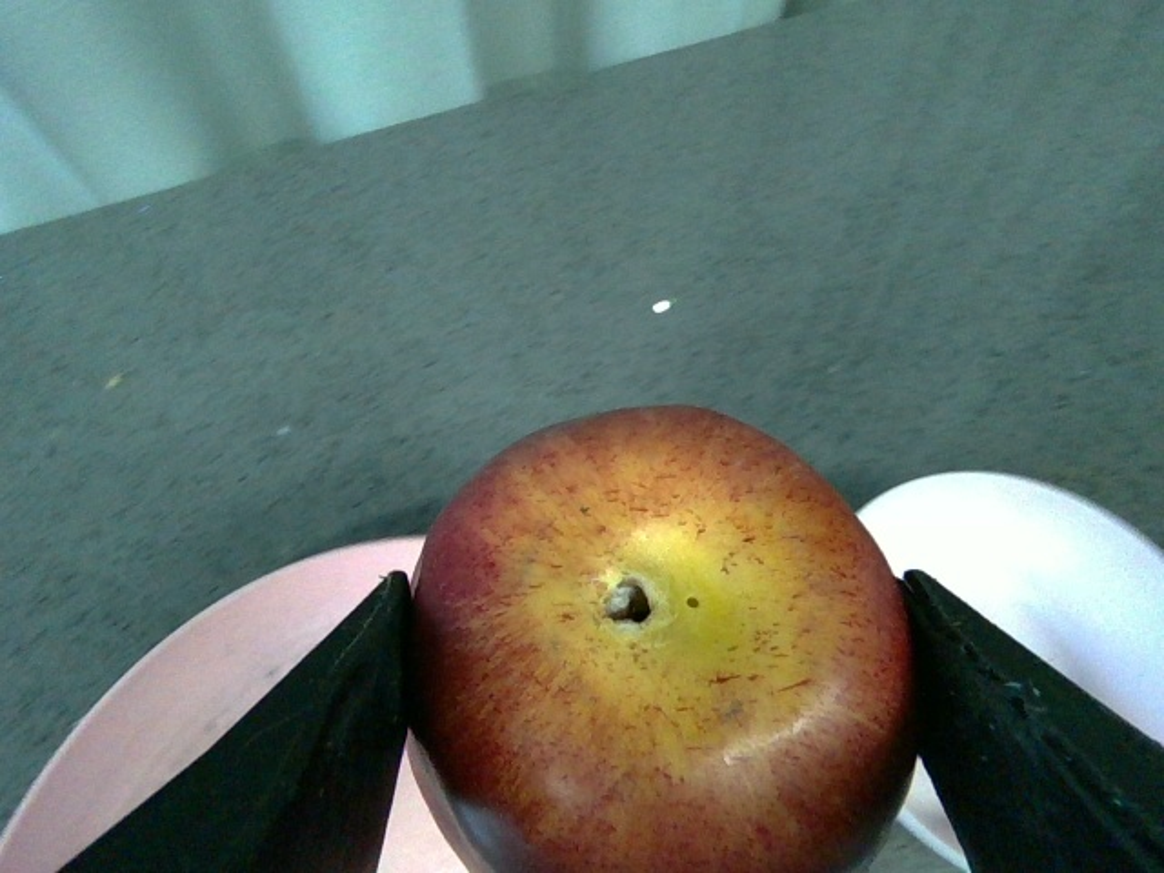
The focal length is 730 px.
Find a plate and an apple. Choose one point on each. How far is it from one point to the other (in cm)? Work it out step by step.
Plate: at (1041, 559), depth ≈ 25.9 cm
Apple: at (661, 641), depth ≈ 8.2 cm
Gap in the image plane ≈ 15.8 cm
Depth gap = 25.9 - 8.2 = 17.7 cm
Total distance = √(gap in the image plane² + depth gap²) = √(15.8² + 17.7²) = 23.7 cm
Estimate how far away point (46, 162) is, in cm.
34.9
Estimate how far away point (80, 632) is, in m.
0.257
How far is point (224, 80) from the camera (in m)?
0.366
